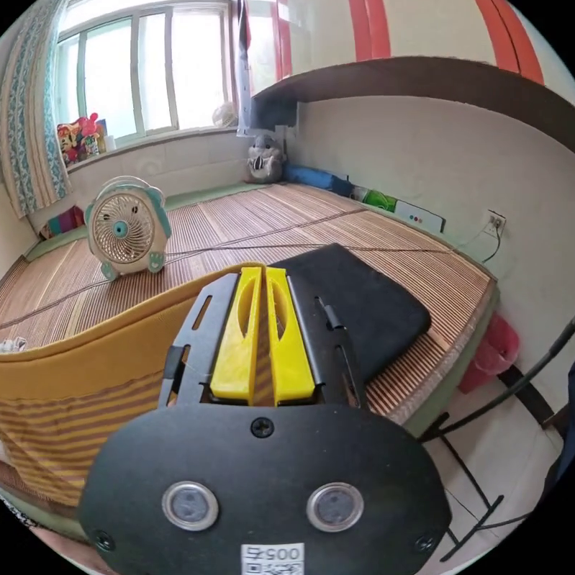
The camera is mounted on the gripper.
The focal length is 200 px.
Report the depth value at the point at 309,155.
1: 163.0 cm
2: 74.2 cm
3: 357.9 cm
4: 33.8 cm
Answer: 1
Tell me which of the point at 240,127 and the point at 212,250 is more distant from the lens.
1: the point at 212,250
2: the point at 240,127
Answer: 2
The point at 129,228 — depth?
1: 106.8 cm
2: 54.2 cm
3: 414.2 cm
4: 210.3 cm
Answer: 2
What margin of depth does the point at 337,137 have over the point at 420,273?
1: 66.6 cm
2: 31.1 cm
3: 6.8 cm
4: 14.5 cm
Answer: 1
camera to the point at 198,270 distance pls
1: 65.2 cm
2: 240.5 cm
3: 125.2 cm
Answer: 1
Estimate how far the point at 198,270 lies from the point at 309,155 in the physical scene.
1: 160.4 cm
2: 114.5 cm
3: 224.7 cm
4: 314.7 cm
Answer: 1
